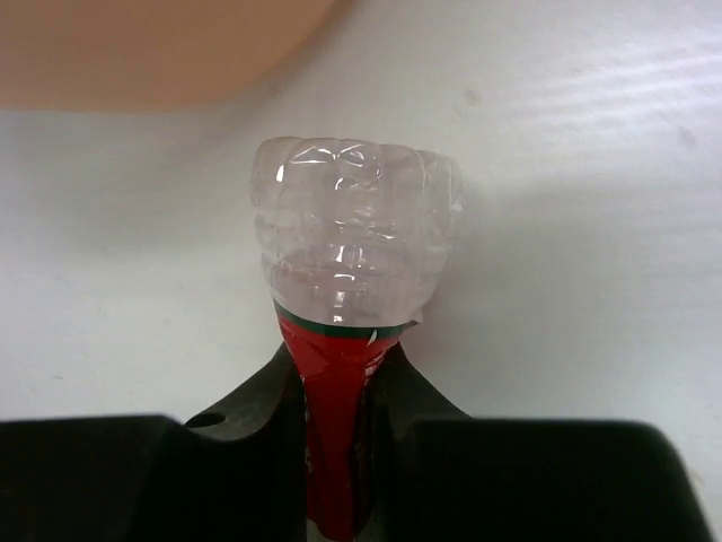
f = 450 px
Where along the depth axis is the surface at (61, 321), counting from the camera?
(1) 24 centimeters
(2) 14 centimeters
(1)

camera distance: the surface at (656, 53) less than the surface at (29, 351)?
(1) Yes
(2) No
(1)

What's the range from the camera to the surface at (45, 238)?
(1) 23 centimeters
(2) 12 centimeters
(1)

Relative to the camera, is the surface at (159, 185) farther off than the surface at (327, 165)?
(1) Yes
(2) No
(1)

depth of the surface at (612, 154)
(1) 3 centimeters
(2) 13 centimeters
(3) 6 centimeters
(2)

